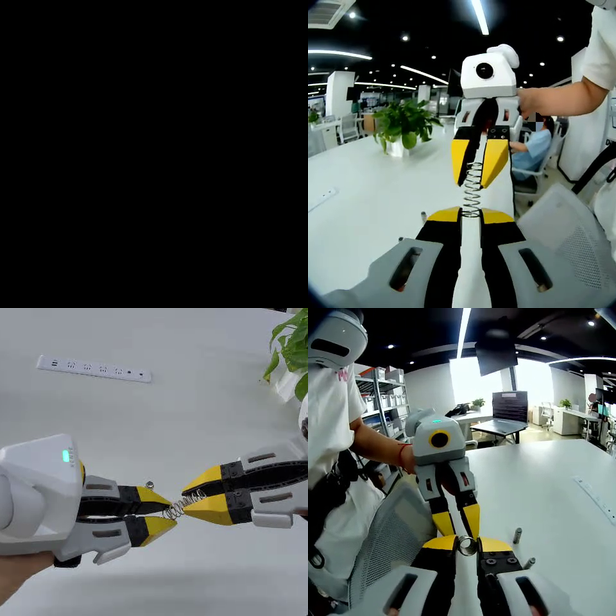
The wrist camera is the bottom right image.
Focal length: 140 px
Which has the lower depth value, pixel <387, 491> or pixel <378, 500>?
pixel <378, 500>

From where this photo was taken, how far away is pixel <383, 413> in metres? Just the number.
1.68

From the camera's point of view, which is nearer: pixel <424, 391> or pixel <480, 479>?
pixel <480, 479>

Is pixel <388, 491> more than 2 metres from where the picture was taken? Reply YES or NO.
NO.

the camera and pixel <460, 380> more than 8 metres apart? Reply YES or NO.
NO.

